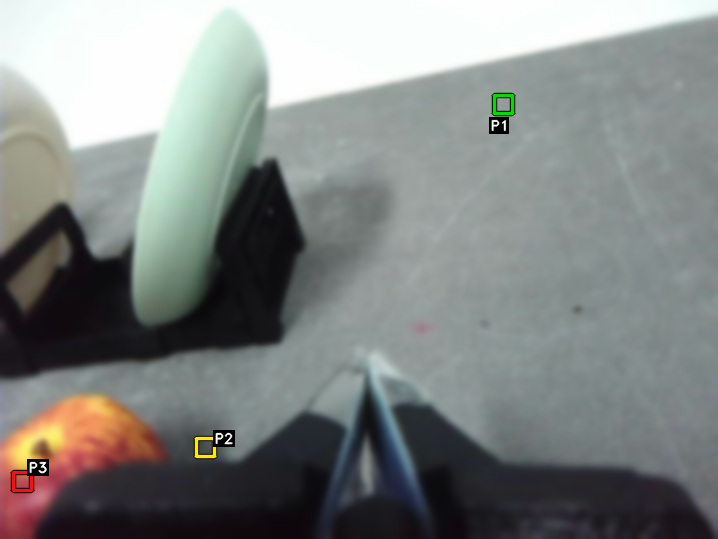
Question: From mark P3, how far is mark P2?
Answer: roughly 8.9 cm

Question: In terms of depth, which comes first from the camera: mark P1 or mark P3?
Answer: It's mark P3.

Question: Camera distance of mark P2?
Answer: It's about 27.0 cm away.

